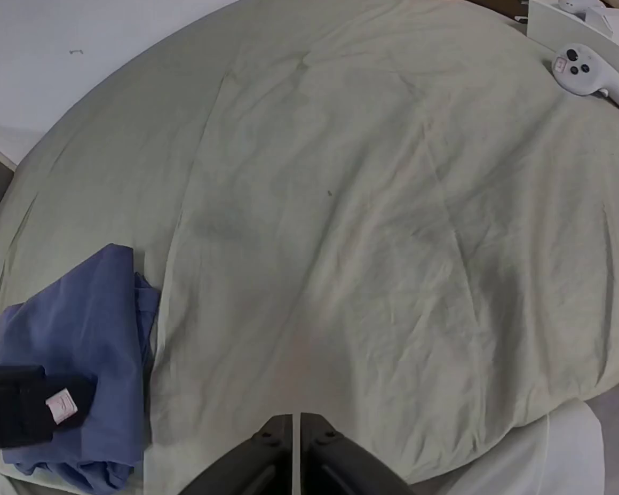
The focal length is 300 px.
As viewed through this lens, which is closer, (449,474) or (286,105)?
(449,474)

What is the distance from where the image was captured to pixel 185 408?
0.172 m

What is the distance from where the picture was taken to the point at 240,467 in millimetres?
60

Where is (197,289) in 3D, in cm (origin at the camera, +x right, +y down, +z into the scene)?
(-8.5, 3.1, 21.7)

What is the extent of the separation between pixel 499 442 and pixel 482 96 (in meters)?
0.290

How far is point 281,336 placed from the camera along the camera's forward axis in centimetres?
18.1

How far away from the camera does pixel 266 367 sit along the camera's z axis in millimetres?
174

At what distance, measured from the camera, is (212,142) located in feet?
1.024

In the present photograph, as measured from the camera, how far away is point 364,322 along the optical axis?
17.2 centimetres

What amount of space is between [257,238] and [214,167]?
4.31 inches

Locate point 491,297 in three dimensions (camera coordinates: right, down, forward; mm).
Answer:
(107, 26, 156)

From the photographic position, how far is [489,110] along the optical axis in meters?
0.235

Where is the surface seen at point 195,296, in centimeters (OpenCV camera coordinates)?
(-8.6, 3.6, 21.5)

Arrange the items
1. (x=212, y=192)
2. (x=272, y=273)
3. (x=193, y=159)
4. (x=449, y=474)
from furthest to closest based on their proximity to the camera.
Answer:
(x=193, y=159) → (x=212, y=192) → (x=272, y=273) → (x=449, y=474)

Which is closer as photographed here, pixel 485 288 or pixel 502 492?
pixel 502 492

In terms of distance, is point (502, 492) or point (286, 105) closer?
point (502, 492)

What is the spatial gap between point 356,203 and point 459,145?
0.335 feet

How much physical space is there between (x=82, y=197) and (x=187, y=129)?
0.200m

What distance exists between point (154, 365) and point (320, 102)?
0.943 ft

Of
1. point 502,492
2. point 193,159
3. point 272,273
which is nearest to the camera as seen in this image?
point 502,492

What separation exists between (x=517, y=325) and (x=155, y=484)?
26.0cm

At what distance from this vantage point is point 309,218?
22.1 cm

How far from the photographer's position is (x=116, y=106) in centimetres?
54.4
